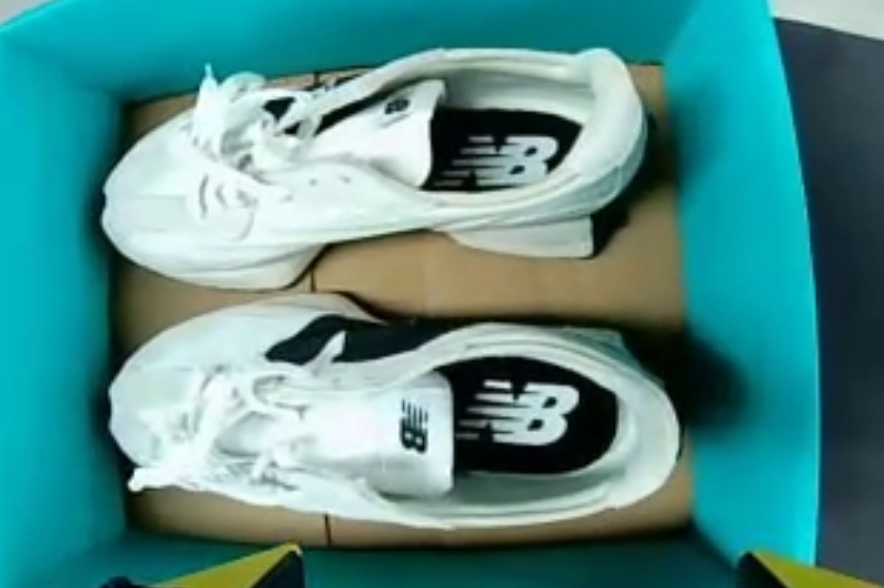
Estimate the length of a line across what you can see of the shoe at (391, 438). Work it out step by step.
Actual size ≈ 8.1 cm
Edge pixels: (381, 522), (406, 326)
Size in the image = √((406 − 381)² + (522 − 326)²) = 198 px
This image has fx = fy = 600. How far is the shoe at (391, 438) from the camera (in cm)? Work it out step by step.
Distance from the camera = focal length × actual size / size in the image = 600 × 8.1 / 198 = 24.5 cm
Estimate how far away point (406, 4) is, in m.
0.256
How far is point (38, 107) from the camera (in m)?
0.229
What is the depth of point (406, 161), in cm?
22.7
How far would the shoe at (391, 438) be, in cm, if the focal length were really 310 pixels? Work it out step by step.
Distance from the camera = focal length × actual size / size in the image = 310 × 8.1 / 198 = 12.7 cm
